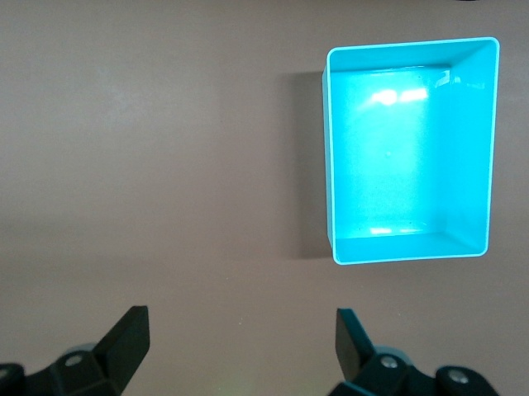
Input: Teleop here, how wide is the turquoise bin near (410, 106) so I can set the jaws? Give it in centimeters.
Output: around 24.8cm
Input: Say the depth of the turquoise bin near (410, 106). Give it in centimeters.
Output: around 55.9cm
